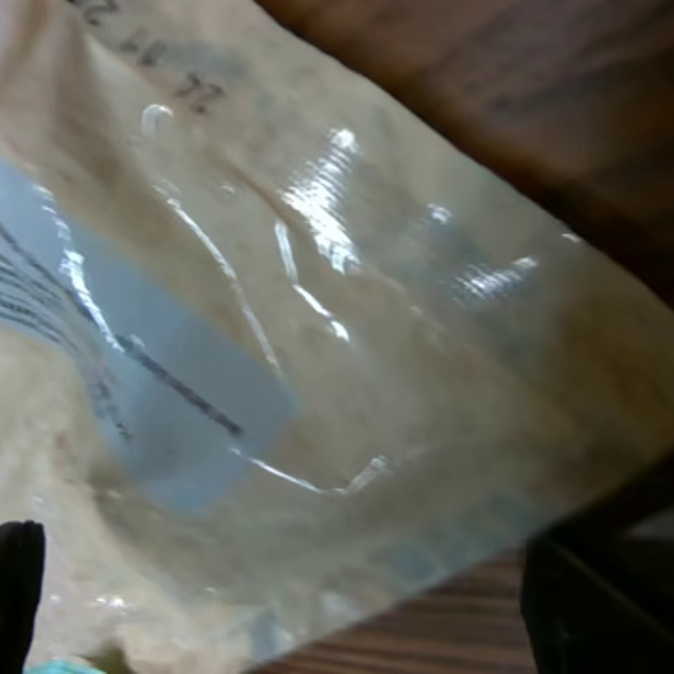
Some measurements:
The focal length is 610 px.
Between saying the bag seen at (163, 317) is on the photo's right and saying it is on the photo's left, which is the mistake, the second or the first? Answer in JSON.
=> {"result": "the first"}
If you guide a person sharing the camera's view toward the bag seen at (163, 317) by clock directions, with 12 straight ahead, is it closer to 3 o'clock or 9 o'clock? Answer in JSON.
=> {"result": "9 o'clock"}
